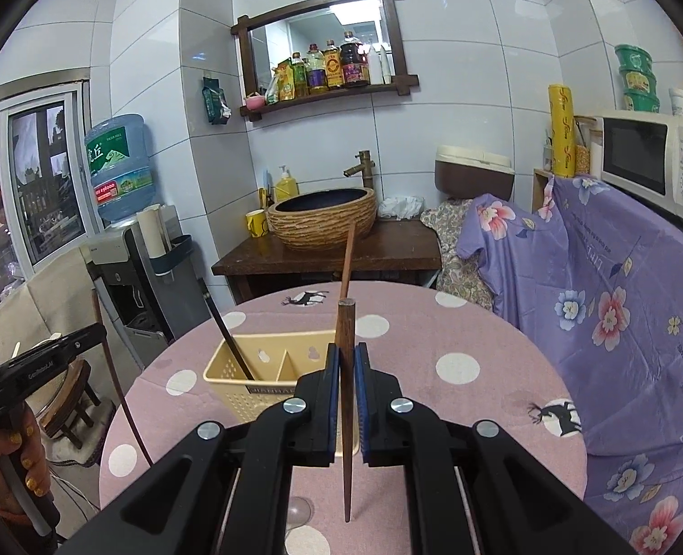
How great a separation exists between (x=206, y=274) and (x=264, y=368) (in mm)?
909

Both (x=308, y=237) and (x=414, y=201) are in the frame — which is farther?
(x=414, y=201)

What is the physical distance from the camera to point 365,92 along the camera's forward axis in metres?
0.945

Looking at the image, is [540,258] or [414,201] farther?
[414,201]

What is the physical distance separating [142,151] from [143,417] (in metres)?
0.925

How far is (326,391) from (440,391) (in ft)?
1.129

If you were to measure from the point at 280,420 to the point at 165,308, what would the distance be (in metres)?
1.072

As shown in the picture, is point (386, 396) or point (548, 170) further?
point (548, 170)

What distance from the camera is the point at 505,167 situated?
0.816 m

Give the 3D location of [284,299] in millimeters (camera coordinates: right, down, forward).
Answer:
(-141, 53, 676)

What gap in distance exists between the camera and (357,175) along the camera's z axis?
1.151m

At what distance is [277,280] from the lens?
116.1 centimetres

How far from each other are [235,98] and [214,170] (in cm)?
40.5

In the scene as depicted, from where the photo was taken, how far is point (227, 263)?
96.3cm

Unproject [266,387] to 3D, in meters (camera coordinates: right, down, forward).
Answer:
(-0.069, 0.100, 0.234)

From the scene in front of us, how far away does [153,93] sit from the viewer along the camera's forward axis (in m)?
0.722

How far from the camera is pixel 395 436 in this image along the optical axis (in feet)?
0.217

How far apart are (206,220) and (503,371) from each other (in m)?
1.030

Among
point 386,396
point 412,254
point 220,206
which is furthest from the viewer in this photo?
point 220,206

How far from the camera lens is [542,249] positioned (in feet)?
2.144

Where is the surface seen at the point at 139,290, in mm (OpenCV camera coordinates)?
(-734, 43, 815)

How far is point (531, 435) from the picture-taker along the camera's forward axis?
0.255 meters

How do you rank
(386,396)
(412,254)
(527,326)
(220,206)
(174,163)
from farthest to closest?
1. (220,206)
2. (174,163)
3. (412,254)
4. (527,326)
5. (386,396)
